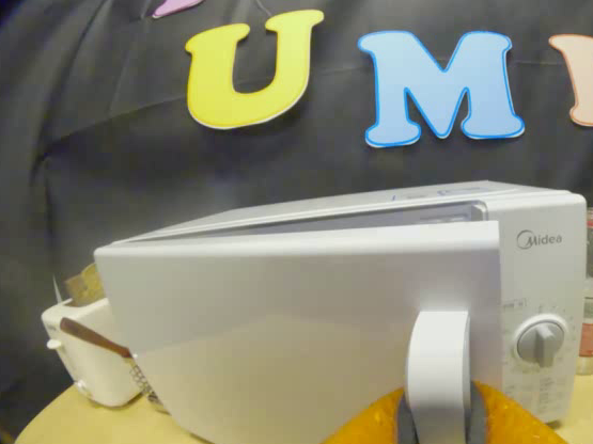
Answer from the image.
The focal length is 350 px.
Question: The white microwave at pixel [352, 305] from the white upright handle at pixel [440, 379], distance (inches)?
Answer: 2.0 inches.

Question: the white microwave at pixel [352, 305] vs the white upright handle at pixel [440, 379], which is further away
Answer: The white microwave.

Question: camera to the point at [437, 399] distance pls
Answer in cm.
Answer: 9.2 centimetres.

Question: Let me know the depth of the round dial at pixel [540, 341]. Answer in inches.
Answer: 7.4 inches.

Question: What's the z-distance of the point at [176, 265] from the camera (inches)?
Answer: 7.1 inches.

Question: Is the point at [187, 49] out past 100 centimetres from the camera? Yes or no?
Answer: No.

